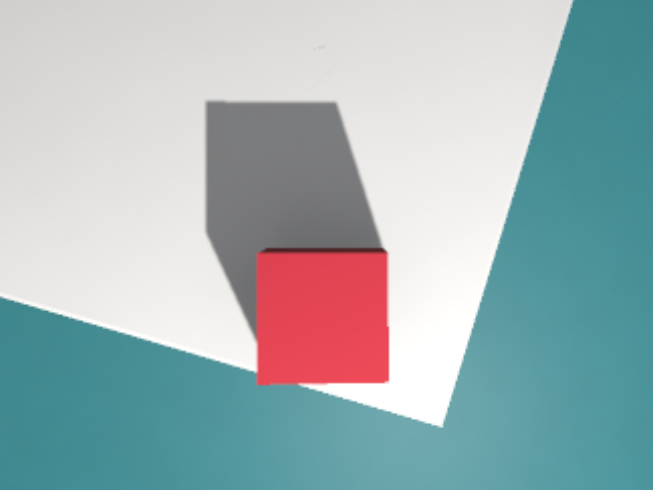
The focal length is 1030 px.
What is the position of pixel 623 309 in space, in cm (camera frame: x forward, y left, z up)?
(128.7, -37.8, -8.3)

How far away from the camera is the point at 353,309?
375 mm

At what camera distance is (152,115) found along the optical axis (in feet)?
1.379

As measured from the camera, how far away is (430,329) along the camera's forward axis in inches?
16.60

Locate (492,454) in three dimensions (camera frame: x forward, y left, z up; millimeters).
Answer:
(1296, -209, -264)

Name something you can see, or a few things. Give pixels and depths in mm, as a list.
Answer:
- cube [323,315]: 375 mm

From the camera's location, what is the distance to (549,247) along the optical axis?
1.286 meters

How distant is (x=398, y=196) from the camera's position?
16.54 inches

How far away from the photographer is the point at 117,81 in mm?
420

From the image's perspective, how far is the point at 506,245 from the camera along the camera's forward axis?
128.7 centimetres

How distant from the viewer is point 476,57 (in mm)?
418
